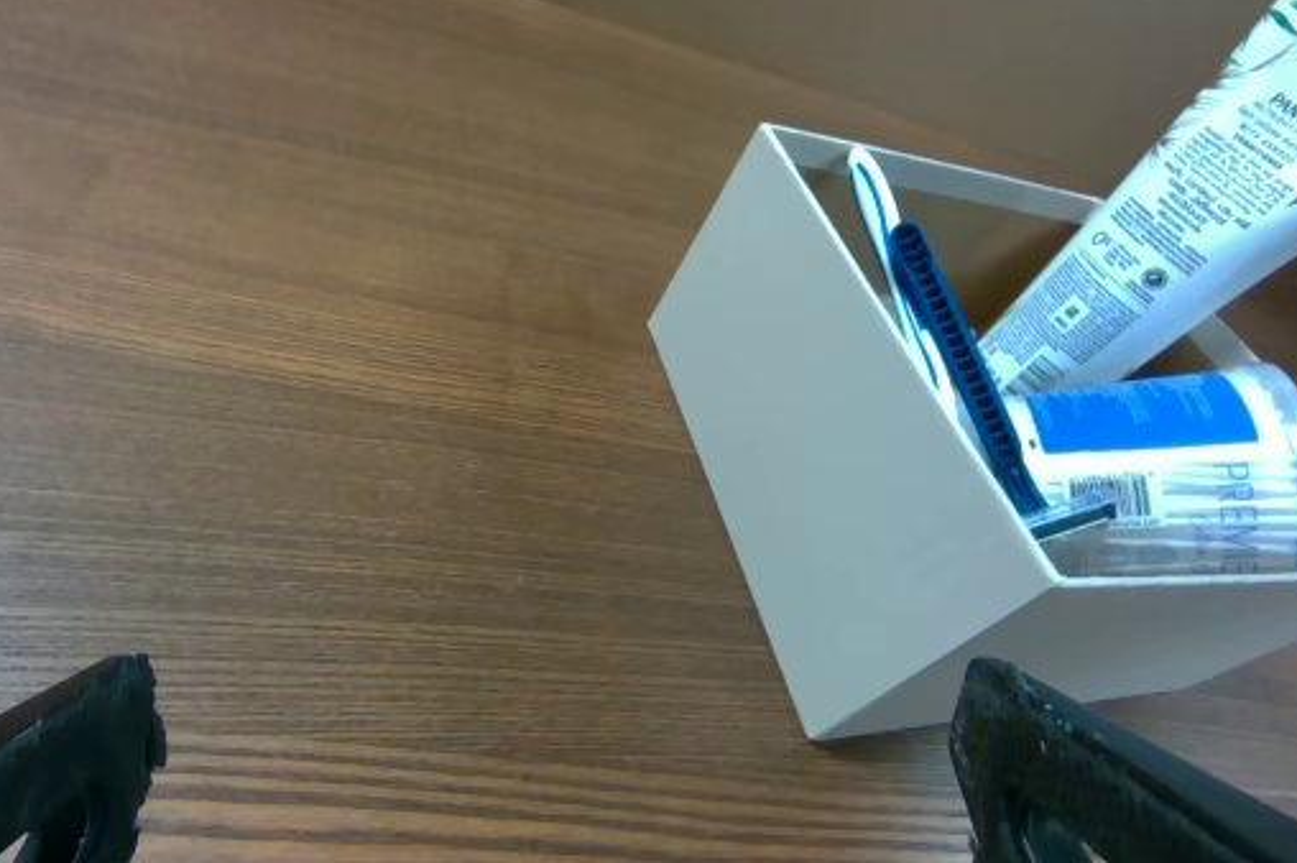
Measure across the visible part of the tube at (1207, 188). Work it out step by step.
True size ≈ 5.7 cm
Endpoints: (1156, 144), (1288, 258)
Size in the image = sqrt((1288 - 1156)^2 + (258 - 144)^2) = 174 px
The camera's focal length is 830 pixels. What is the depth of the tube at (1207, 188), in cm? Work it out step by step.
Depth = focal length * true size / size in the image = 830 * 5.7 / 174 = 27.2 cm
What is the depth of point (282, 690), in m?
0.216
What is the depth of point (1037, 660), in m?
0.233
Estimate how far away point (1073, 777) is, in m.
0.073
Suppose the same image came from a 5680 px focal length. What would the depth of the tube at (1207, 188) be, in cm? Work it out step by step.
Depth = focal length * true size / size in the image = 5680 * 5.7 / 174 = 186.1 cm
